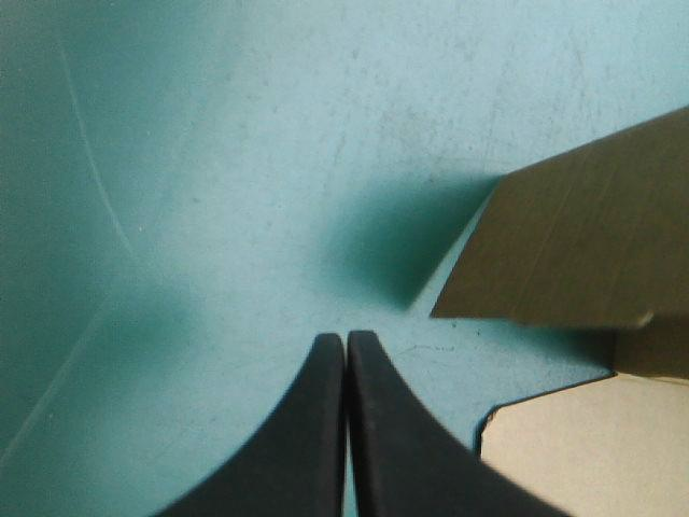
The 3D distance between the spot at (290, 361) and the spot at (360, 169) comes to 4.1 inches.
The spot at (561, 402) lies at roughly 12.8 inches from the camera.
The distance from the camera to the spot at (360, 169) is 11.0 inches.
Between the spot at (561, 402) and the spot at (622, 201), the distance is 6.7 inches.
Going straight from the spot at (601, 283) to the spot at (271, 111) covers 6.5 inches.
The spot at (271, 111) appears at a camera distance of 10.3 inches.
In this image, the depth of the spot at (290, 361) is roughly 10.1 inches.
